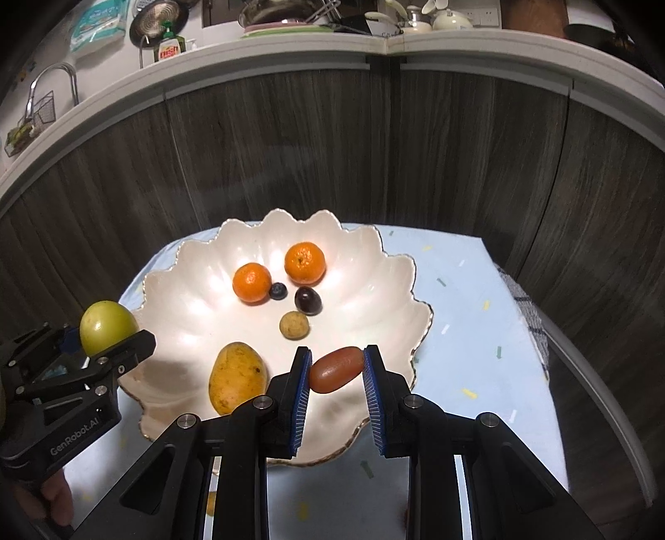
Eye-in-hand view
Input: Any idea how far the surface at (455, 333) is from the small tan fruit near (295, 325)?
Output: ~6.4 inches
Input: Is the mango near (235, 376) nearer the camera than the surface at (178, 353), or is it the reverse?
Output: The mango near (235, 376)
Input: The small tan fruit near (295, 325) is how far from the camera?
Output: ~9.2 inches
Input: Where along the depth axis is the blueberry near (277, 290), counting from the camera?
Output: ~11.0 inches
